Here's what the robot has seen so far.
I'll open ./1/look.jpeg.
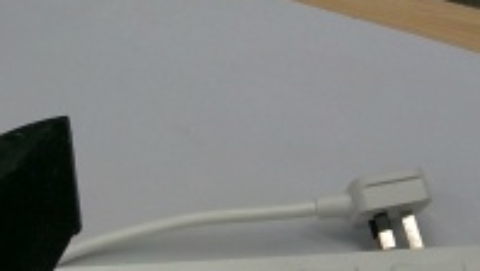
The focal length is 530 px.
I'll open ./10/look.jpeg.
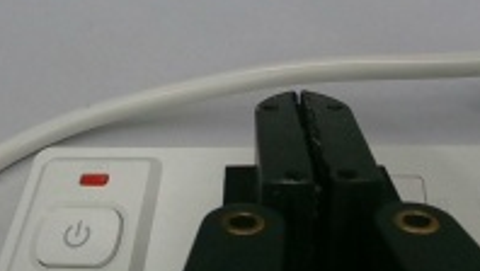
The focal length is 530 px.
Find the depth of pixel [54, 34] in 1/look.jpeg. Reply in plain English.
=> Close to 44.4 cm.
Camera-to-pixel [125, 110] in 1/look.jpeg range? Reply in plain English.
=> That's 35.8 cm.
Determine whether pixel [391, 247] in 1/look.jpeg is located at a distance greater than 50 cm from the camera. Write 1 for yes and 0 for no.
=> 0
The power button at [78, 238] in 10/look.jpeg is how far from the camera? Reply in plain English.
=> The camera is 11.3 cm from the power button at [78, 238] in 10/look.jpeg.
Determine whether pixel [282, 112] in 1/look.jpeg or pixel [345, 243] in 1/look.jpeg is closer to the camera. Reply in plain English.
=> Pixel [345, 243] in 1/look.jpeg is nearer.
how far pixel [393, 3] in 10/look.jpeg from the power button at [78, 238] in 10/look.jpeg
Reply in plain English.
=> approx 12.8 cm
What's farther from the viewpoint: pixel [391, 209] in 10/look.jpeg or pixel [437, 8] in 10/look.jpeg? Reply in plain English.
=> The more distant is pixel [437, 8] in 10/look.jpeg.
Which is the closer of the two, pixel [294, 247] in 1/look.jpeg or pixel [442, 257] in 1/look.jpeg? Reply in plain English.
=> It's pixel [442, 257] in 1/look.jpeg.
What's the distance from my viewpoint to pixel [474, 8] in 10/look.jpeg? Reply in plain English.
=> Depth: 17.2 cm.
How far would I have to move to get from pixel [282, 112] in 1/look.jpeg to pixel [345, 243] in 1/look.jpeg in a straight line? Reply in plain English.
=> It's about 10.6 cm.
